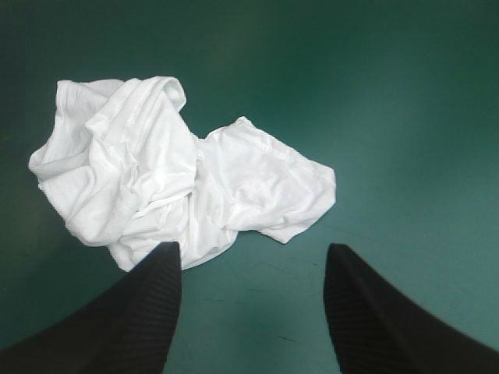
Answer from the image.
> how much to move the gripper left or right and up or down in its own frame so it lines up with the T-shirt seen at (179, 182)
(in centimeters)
left by 7.7 centimeters / down by 8.8 centimeters
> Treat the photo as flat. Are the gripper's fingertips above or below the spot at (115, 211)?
below
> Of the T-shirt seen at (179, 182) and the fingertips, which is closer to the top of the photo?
the T-shirt seen at (179, 182)
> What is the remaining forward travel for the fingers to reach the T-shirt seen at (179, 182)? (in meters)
about 0.281 meters
